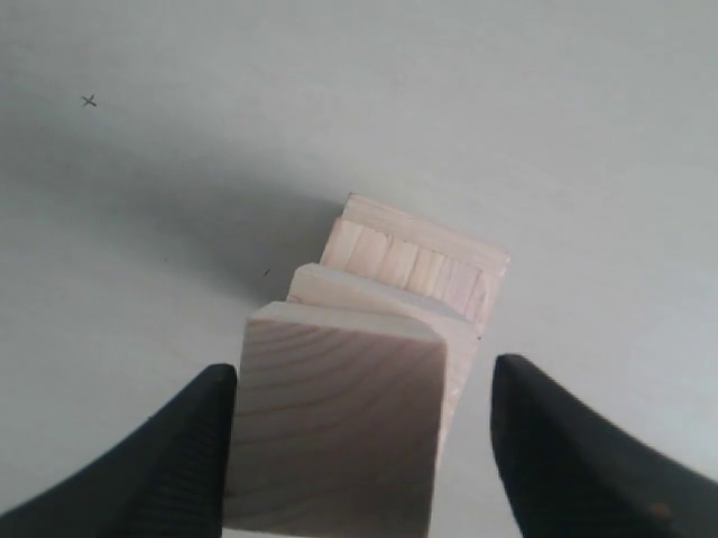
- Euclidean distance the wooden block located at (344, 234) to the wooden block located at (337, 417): 0.099 m
